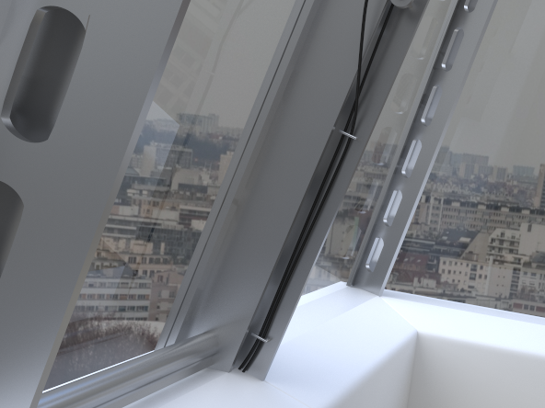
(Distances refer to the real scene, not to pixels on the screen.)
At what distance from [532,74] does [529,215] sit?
0.75 meters

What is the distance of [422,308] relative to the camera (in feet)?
14.6

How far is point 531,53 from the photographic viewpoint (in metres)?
4.10

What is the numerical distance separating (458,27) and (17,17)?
124 inches

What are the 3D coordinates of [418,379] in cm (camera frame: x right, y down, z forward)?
(77, 92, 421)

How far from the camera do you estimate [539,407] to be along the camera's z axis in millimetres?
3976

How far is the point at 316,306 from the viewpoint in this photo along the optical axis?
4005 millimetres

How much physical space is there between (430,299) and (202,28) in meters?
3.07

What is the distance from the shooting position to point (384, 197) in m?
4.54

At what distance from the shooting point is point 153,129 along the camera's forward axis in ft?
6.49

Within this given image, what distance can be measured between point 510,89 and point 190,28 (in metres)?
2.67

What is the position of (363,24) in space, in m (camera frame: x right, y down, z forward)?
(0.26, -0.52, 2.40)

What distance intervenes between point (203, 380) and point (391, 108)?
1894mm

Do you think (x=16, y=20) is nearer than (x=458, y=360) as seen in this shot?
Yes

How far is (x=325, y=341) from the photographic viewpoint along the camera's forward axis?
132 inches

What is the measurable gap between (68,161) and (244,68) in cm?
103

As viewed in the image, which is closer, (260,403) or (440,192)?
(260,403)

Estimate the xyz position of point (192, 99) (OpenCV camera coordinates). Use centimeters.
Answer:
(-20, -26, 209)

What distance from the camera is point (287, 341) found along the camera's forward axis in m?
3.17

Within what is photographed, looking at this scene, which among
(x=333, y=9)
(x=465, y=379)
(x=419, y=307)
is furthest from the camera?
(x=419, y=307)

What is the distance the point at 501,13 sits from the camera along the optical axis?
411 cm

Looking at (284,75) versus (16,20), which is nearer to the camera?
(16,20)

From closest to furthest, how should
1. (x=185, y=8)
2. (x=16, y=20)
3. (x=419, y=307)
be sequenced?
(x=185, y=8) < (x=16, y=20) < (x=419, y=307)
